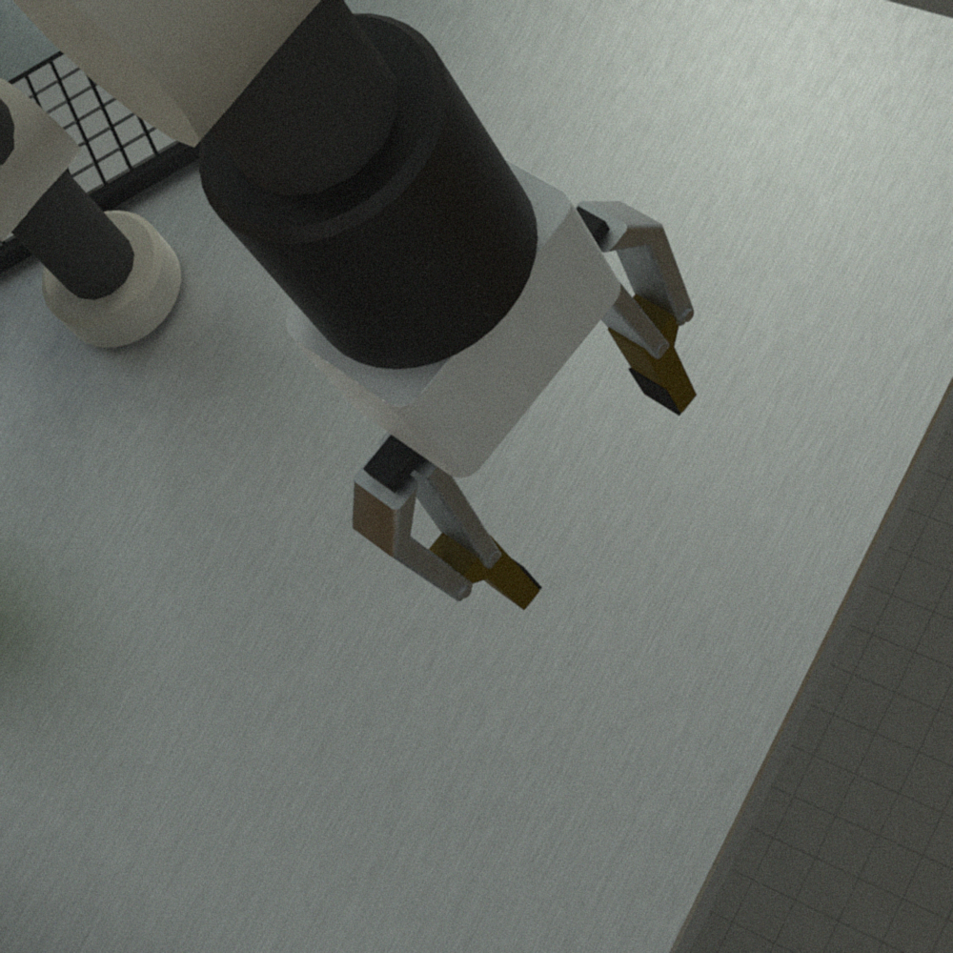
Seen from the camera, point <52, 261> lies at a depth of 121 cm.
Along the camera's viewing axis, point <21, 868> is 115 cm out.
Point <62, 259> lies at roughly 120 cm from the camera.
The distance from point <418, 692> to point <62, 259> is 33 cm.
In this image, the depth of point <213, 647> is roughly 117 cm.
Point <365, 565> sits 116 cm from the camera.
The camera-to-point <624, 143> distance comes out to 122 cm.
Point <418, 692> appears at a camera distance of 112 cm.
